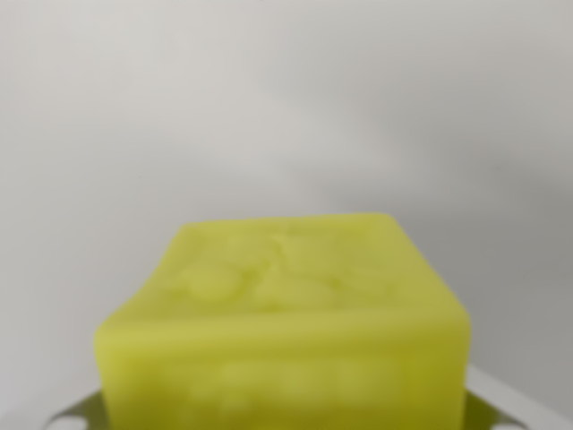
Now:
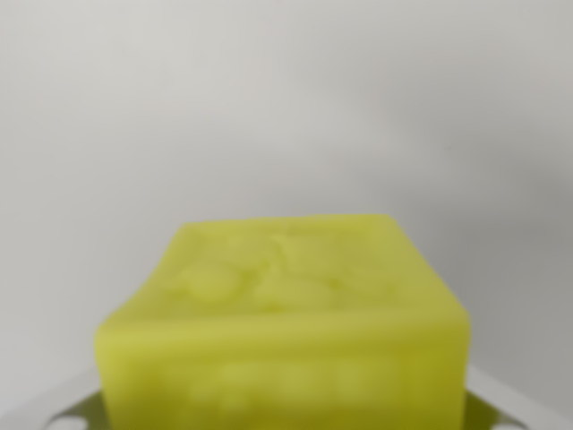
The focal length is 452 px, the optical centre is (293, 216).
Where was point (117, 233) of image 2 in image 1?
[65, 277]
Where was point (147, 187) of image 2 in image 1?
[102, 219]
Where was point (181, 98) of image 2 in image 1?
[143, 102]
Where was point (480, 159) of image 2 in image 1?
[539, 183]
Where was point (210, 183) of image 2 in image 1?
[185, 213]
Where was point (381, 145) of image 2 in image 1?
[409, 164]
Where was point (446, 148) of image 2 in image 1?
[494, 167]
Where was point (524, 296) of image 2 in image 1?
out of view
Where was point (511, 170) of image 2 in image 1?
out of view
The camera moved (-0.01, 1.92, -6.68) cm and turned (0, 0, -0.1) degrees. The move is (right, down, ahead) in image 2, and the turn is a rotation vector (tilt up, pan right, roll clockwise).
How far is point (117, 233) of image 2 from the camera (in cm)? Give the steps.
Match in image 1: (65, 277)
Lens distortion: small
Without the rotation = (65, 277) rotated by (0, 0, 0.1) degrees = (65, 277)
Parallax in x = 65 − 117 = -52 px
Pixels from centre = 65 − 293 = -228 px
Depth = (focal length × move right − pixels from centre × move ahead) / parallax = (452 × (-0.01) − (-228) × (-6.68)) / (-52) = (-4.52 − 1523.04) / (-52) = -1527.56 / (-52) = 29.4 cm
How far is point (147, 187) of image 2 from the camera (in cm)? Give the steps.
Match in image 1: (102, 219)
Lens distortion: small
Without the rotation = (102, 219) rotated by (0, 0, 0.1) degrees = (102, 219)
Parallax in x = 102 − 147 = -45 px
Pixels from centre = 102 − 293 = -191 px
Depth = (focal length × move right − pixels from centre × move ahead) / parallax = (452 × (-0.01) − (-191) × (-6.68)) / (-45) = (-4.52 − 1275.88) / (-45) = -1280.4 / (-45) = 28.5 cm
